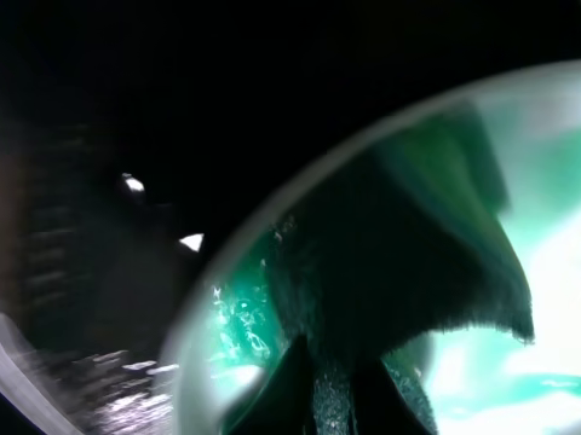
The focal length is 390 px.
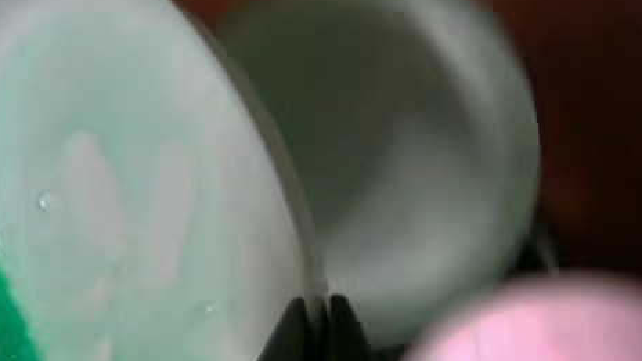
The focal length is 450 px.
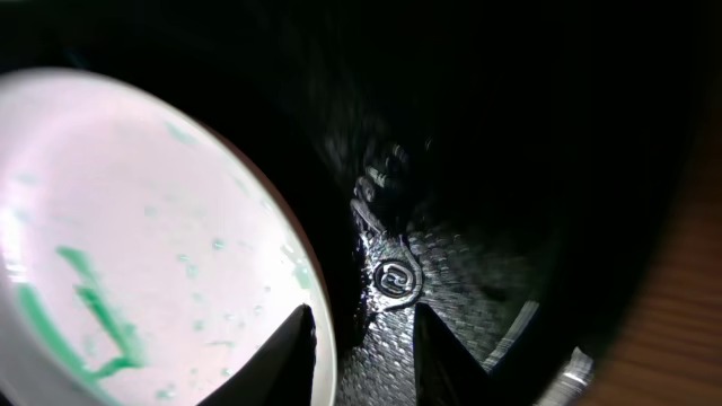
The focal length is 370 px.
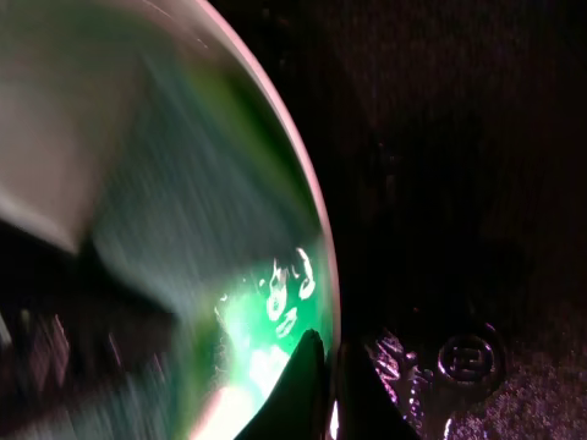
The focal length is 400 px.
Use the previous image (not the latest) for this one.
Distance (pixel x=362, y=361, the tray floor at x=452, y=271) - 54 mm.
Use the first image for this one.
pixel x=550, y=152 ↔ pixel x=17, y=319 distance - 143 mm.
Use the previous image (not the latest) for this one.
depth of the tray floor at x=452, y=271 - 124 mm.
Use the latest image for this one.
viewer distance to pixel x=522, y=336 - 89 mm.
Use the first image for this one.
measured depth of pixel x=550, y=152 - 99 mm.
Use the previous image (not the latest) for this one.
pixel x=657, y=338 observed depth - 115 mm.
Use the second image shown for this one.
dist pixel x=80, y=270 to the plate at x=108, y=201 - 27 mm.
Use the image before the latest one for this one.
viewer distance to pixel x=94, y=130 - 144 mm.
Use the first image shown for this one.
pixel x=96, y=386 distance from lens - 118 mm.
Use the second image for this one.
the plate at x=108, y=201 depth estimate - 139 mm.
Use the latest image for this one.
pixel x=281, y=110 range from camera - 100 mm.
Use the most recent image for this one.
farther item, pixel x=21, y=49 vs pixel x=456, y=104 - Pixel x=21, y=49.
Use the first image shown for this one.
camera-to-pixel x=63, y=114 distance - 80 mm.
